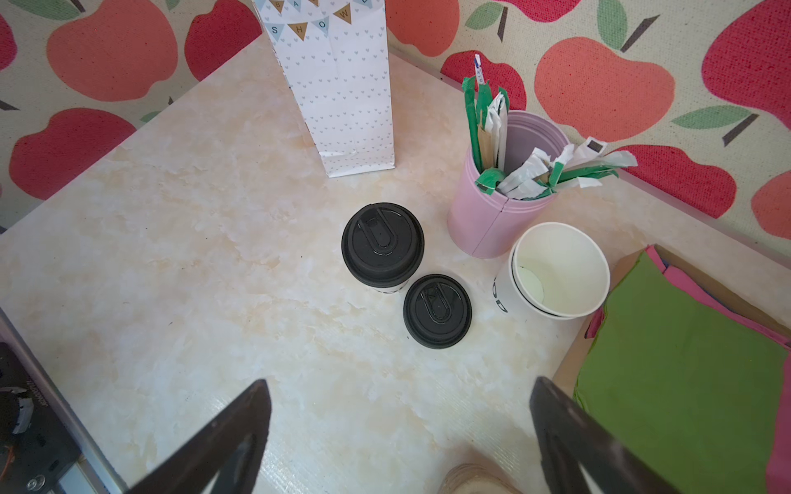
Input: Which lateral side of the fingertips, as seen in the photo, is the pink holder at pixel (487, 220) on?
Output: Right
Input: Is the black lid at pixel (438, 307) positioned to the right of the end effector? Write 1 for yes and 0 for no.
Output: 1
Input: Considering only the image's vertical axis, to reach the pink holder at pixel (487, 220), which way does the black lid need to move?
Output: Up
